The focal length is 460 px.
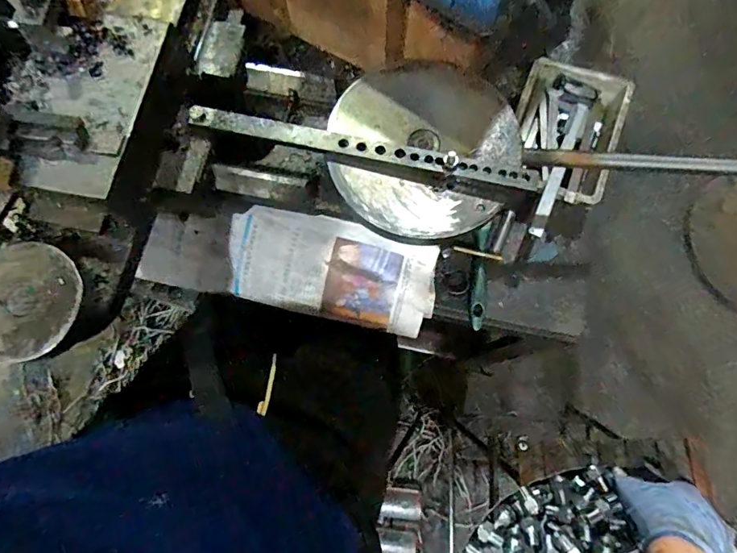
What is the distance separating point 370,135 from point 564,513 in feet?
1.52

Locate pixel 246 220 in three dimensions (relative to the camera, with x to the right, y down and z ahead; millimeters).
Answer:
(-143, -66, 542)

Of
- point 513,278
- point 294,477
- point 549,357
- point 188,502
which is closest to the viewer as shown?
point 188,502

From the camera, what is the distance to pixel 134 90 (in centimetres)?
40.0

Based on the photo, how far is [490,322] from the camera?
1.776ft

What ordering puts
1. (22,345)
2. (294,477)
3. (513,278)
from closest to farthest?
(22,345), (294,477), (513,278)

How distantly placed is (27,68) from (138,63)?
95 millimetres

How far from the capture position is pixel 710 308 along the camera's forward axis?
49.45 inches

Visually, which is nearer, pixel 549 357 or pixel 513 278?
pixel 513 278

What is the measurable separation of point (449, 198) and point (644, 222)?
1.22 metres

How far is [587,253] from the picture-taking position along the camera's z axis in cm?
135.8

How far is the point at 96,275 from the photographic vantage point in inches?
16.54

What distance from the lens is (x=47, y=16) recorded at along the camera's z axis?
0.39 meters

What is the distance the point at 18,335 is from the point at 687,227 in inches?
60.93

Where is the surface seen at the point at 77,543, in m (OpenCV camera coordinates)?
(-0.251, 0.231, 0.404)

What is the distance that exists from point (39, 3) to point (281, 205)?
0.25m

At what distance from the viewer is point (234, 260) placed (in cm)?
55.8

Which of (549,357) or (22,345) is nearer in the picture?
(22,345)

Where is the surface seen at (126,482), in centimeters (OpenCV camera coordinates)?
(-22.9, 19.5, 44.2)

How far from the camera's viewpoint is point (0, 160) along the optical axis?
1.207ft

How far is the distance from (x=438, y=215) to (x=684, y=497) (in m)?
0.36

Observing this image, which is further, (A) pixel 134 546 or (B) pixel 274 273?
(B) pixel 274 273

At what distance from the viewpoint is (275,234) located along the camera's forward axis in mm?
539
